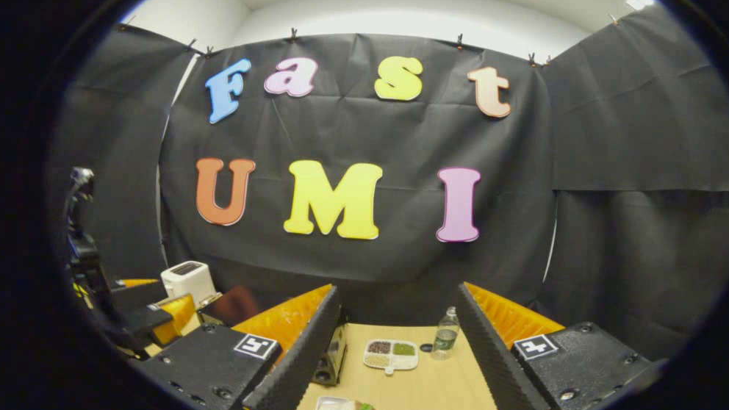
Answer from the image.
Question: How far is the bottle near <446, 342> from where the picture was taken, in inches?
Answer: Its depth is about 20.7 inches.

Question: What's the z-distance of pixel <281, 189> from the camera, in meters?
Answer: About 0.830 meters.

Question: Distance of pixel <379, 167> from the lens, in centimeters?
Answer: It's 82.4 centimeters away.

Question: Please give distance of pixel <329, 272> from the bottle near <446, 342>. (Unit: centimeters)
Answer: It comes to 47.8 centimeters.

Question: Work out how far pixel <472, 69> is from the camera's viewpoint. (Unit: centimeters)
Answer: 82.1 centimeters or so.

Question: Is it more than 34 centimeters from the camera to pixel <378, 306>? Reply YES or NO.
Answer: YES.

